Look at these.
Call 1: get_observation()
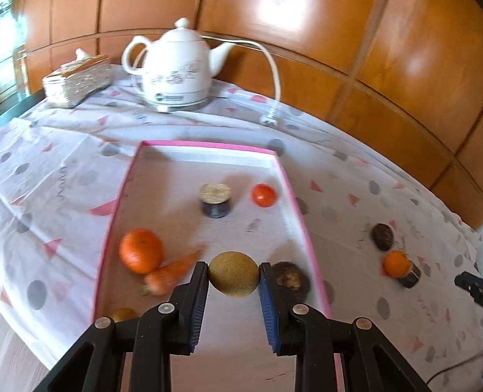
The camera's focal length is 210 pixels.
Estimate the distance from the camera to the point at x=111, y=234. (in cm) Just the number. 16.2
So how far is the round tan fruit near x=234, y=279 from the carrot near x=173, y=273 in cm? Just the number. 8.1
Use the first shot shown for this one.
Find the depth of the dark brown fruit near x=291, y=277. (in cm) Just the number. 16.9
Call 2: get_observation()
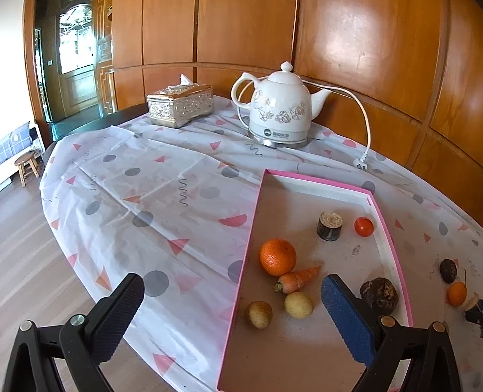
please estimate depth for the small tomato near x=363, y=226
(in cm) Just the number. 26.0
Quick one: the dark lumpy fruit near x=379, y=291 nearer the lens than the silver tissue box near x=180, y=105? yes
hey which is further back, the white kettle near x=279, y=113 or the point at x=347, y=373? white kettle near x=279, y=113
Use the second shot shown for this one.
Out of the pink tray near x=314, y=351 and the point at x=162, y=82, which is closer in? pink tray near x=314, y=351
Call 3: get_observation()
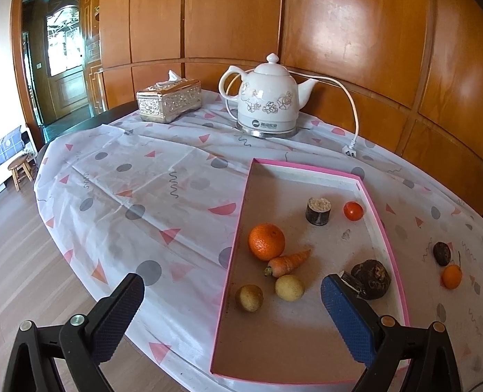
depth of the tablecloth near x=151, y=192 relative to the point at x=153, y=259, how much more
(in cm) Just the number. 9.0
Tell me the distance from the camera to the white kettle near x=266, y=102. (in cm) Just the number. 42.7
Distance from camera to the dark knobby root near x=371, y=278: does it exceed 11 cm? yes
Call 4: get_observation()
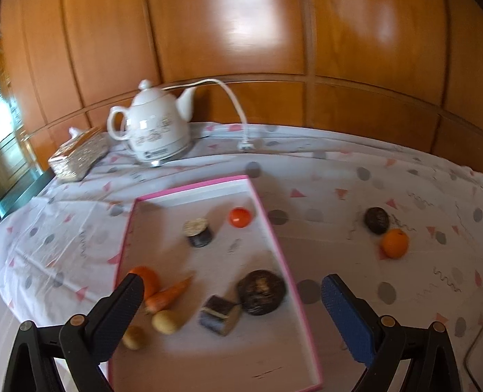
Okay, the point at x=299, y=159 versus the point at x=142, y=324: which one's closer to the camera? point at x=142, y=324
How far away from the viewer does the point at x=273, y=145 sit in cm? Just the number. 48.2
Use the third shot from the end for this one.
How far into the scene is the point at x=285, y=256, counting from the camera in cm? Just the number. 19.7
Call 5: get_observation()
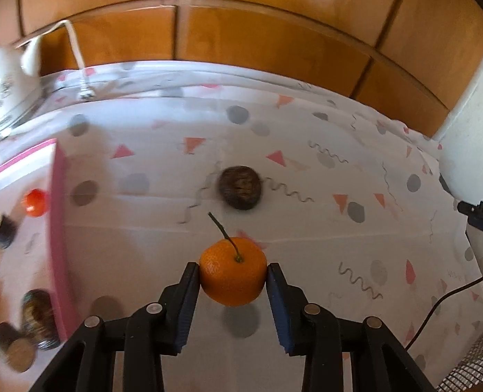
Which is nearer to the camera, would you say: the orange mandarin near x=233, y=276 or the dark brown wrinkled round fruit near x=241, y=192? orange mandarin
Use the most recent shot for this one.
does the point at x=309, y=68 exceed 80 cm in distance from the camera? no
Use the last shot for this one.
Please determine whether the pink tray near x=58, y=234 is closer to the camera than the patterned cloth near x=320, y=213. yes
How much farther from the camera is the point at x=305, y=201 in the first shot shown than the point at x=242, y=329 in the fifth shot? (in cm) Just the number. 15.4
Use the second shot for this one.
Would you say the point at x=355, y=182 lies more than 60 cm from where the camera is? no
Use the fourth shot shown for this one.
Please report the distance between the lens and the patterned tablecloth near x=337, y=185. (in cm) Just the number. 35.7
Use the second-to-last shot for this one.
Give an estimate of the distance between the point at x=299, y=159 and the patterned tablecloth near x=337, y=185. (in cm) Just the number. 8.8
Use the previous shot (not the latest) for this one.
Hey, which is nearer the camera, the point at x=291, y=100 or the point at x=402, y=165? point at x=402, y=165
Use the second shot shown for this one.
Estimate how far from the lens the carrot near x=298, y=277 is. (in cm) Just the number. 19.3
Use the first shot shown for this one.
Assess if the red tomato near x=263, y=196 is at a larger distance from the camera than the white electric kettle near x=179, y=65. no
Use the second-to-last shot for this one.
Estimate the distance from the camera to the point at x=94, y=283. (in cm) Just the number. 22.4
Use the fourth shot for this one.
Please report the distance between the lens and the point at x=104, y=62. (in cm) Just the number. 47.2
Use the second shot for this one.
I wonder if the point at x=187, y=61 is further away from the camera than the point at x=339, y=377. yes
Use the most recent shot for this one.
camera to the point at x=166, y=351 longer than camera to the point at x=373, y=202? no
